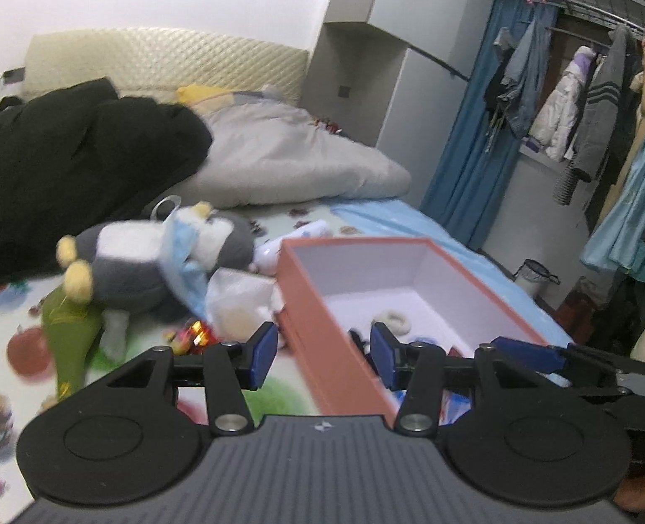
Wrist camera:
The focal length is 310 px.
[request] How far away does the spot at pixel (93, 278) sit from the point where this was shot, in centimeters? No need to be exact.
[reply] ~31 centimeters
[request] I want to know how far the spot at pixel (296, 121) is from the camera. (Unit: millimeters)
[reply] ~1365 millimeters
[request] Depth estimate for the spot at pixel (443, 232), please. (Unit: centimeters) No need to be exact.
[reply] ~100 centimeters
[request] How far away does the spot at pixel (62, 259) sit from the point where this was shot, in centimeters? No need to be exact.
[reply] ~34 centimeters
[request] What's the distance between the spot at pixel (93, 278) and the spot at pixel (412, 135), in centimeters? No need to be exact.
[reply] ~217 centimeters
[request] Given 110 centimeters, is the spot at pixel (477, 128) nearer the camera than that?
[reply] no
